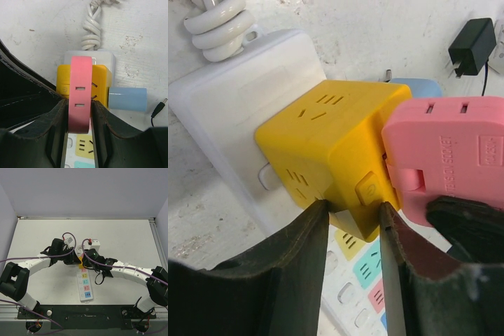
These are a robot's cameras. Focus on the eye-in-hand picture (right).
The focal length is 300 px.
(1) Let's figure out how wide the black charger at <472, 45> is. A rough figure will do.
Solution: 0.04 metres
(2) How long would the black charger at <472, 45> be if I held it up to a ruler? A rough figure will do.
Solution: 0.06 metres
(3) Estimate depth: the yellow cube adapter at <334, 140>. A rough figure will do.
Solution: 0.12 metres
